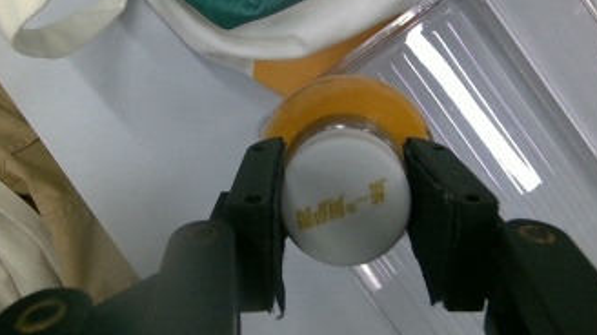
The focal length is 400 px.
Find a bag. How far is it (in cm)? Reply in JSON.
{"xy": [252, 8], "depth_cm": 17.6}
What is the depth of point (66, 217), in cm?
37.1
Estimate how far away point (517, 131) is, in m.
0.248
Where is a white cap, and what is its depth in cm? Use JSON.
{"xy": [344, 184], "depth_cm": 8.6}
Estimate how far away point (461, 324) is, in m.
0.267
